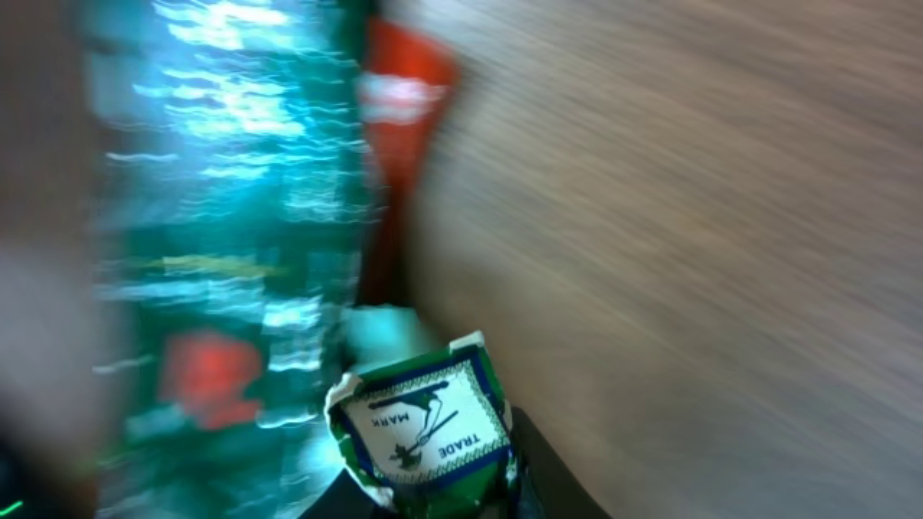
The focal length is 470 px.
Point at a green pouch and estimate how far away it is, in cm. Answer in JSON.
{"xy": [418, 413], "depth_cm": 6.9}
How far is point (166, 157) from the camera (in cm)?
16.5
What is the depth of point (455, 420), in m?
0.068
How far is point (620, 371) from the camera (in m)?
0.143
